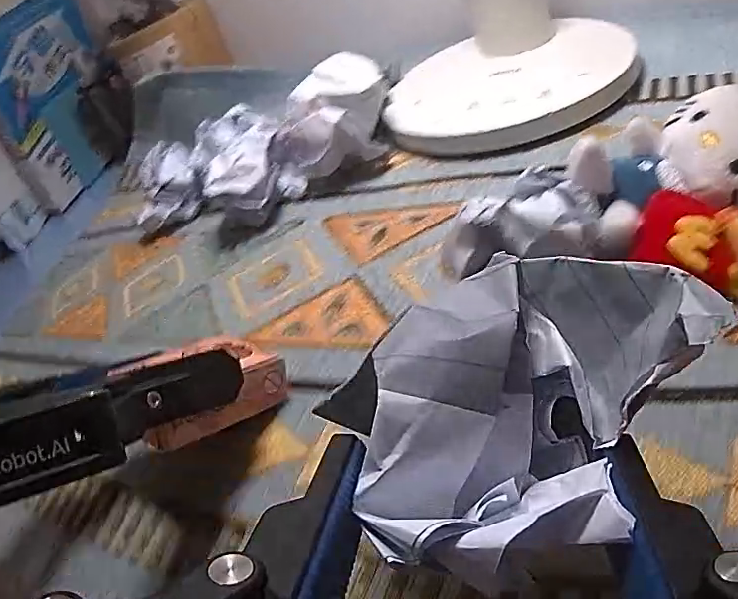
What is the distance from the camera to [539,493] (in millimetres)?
99

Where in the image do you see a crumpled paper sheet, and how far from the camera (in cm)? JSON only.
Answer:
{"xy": [519, 415], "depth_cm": 10.8}

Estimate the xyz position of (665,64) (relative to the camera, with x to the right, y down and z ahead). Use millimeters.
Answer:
(166, -137, 304)

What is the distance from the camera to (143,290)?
0.352m

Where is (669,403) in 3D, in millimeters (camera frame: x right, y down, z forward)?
(86, 31, 160)

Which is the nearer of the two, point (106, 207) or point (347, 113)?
point (347, 113)

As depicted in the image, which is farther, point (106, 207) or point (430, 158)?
point (106, 207)

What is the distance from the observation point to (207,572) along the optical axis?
0.255 feet

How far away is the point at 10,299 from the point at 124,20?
26.2cm

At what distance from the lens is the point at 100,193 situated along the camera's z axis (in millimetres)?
556

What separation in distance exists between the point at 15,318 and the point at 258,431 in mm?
311

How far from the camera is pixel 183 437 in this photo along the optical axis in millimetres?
208

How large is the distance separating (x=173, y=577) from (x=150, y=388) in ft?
0.216

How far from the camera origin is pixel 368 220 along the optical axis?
0.301 metres

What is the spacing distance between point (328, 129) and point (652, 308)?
0.776 feet

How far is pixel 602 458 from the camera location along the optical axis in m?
0.105

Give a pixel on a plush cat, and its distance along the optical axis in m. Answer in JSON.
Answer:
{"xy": [708, 157], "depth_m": 0.178}

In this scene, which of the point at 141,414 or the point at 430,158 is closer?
the point at 141,414

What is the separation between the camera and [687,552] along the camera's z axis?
0.243 ft
